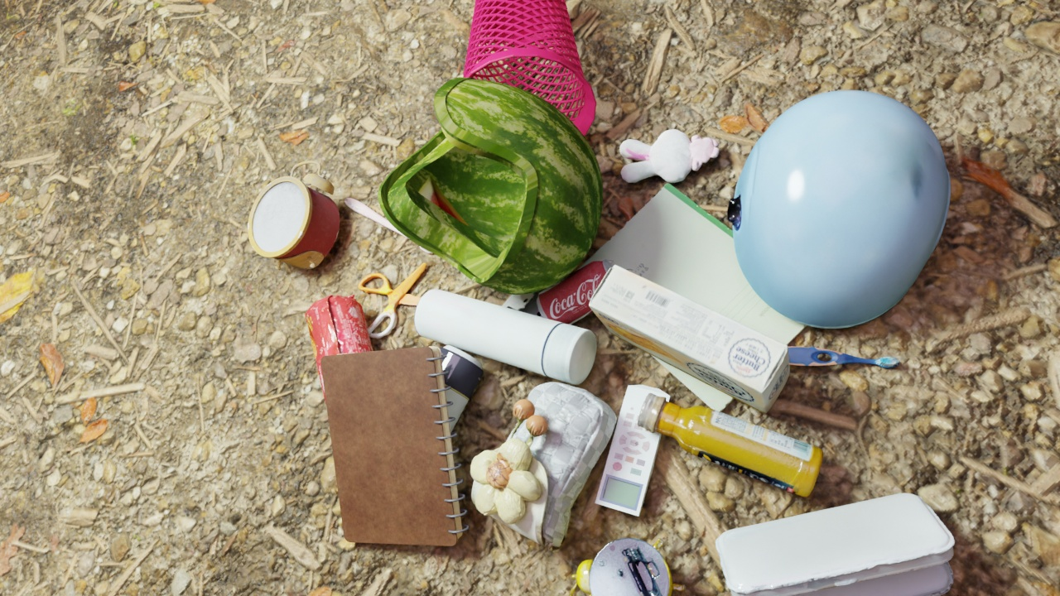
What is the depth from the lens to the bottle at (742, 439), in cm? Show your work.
Opposite edges: (640, 409), (818, 475)
Physical size parallel to the image plane ≈ 20.0 cm
Apparent size = √((818 − 640)² + (475 − 409)²) = 190 px
Focal length ≈ 760 px
Depth = focal length × physical size / apparent size = 760 × 20.0 / 190 = 80.0 cm
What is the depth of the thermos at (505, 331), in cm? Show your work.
Opposite edges: (414, 310), (594, 362)
Physical size parallel to the image plane ≈ 22.6 cm
Apparent size = √((594 − 414)² + (362 − 310)²) = 187 px
Depth = focal length × physical size / apparent size = 760 × 22.6 / 187 = 91.9 cm
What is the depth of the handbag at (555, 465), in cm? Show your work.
Opposite edges: (584, 388), (517, 531)
Physical size parallel to the image plane ≈ 17.2 cm
Apparent size = √((584 − 517)² + (531 − 388)²) = 158 px
Depth = focal length × physical size / apparent size = 760 × 17.2 / 158 = 82.7 cm
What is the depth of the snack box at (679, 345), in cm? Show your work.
Opposite edges: (594, 292), (786, 382)
Physical size parallel to the image plane ≈ 23.0 cm
Apparent size = √((786 − 594)² + (382 − 292)²) = 212 px
Depth = focal length × physical size / apparent size = 760 × 23.0 / 212 = 82.5 cm
